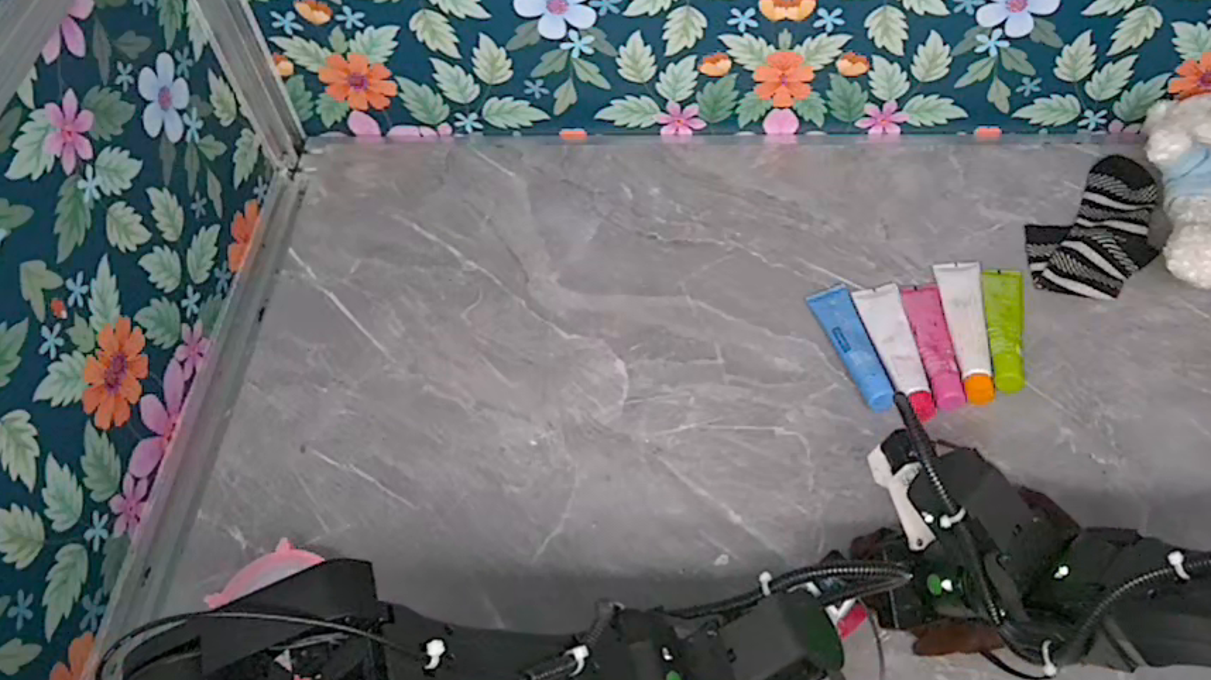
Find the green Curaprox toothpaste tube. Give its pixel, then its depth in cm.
(1005, 289), 108.0 cm
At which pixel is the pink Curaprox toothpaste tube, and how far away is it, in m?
(926, 306), 1.064 m
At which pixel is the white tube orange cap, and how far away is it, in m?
(961, 285), 1.082 m
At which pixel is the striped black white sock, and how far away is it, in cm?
(1121, 222), 112.1 cm
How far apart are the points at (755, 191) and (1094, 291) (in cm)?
38.2
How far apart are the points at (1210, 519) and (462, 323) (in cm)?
74.4
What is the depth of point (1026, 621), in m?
0.666
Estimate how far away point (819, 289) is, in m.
1.086
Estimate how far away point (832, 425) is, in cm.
99.6
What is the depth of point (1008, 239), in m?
1.135
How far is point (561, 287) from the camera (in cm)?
109.8
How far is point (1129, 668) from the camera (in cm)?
62.8
